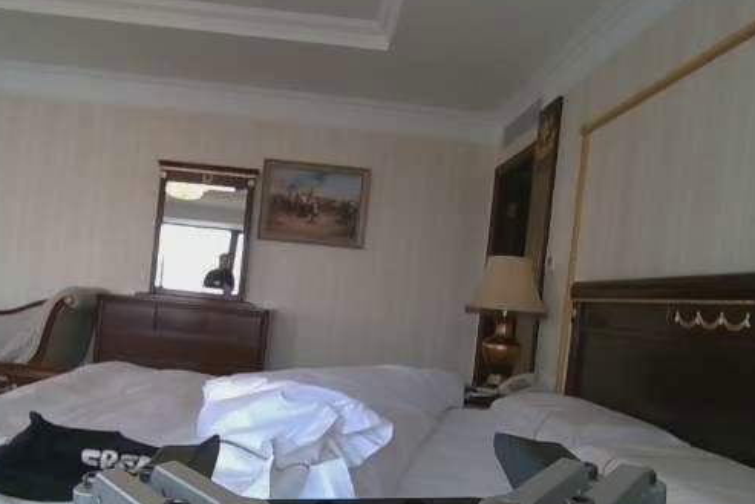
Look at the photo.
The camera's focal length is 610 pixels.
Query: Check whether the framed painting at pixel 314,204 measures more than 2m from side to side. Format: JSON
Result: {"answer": false}
